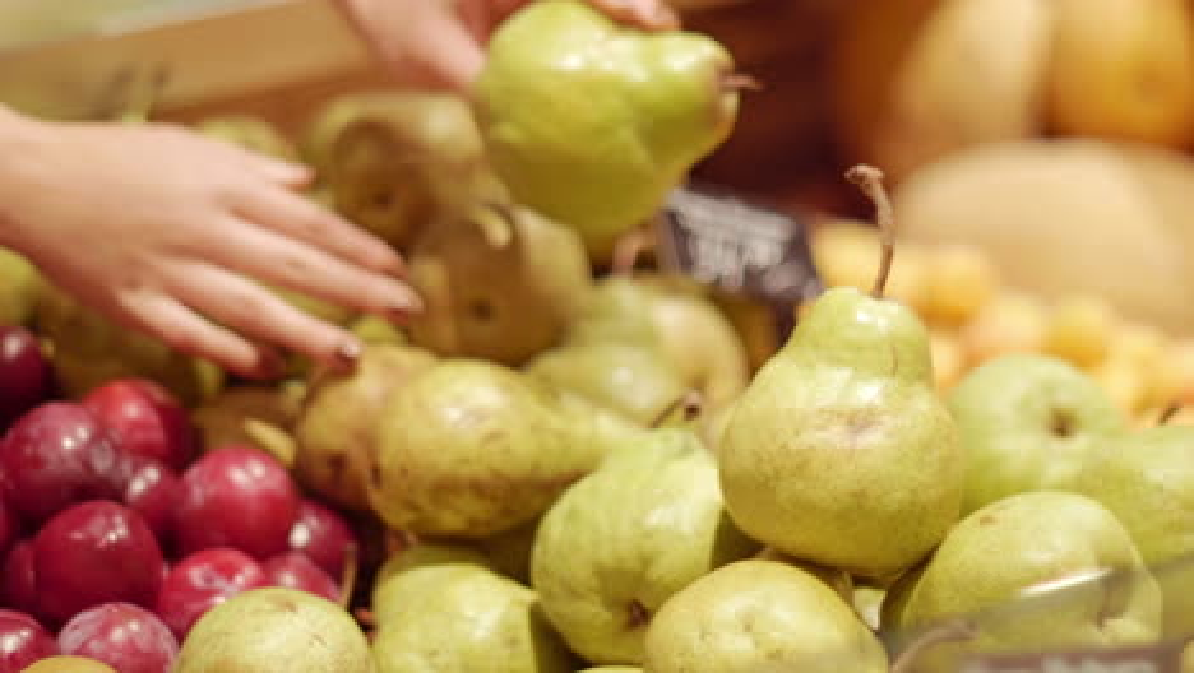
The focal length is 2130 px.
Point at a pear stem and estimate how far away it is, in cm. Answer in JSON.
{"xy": [881, 217], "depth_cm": 63.4}
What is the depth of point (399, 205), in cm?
90.4
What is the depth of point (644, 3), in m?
0.80
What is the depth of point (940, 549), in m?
0.64
